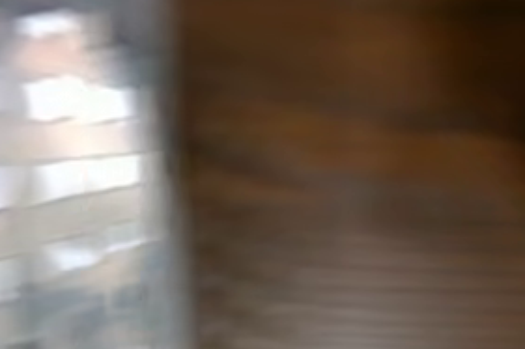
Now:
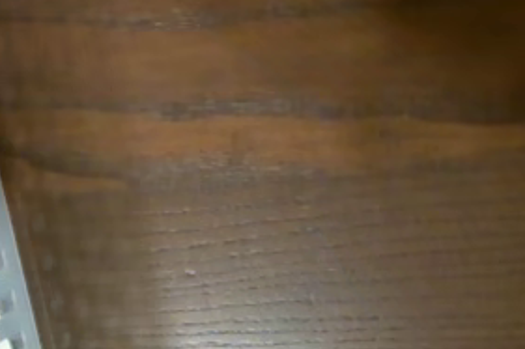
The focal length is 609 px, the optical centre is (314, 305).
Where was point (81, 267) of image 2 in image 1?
[258, 296]
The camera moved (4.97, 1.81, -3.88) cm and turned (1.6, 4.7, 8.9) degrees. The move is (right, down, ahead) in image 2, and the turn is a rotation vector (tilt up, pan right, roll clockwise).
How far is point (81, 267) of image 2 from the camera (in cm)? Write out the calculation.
Match in image 1: (258, 296)
Lens distortion: small
With the camera's turn undone = (258, 296) rotated by (-1.6, -4.7, -8.9) degrees = (208, 326)
Parallax in x = 208 − 81 = 127 px
Pixels from centre = 208 − 314 = -106 px
Depth = (focal length × move right − pixels from centre × move ahead) / parallax = (609 × 4.97 − (-106) × (-3.88)) / 127 = (3026.73 − 411.28) / 127 = 2615.45 / 127 = 20.6 cm
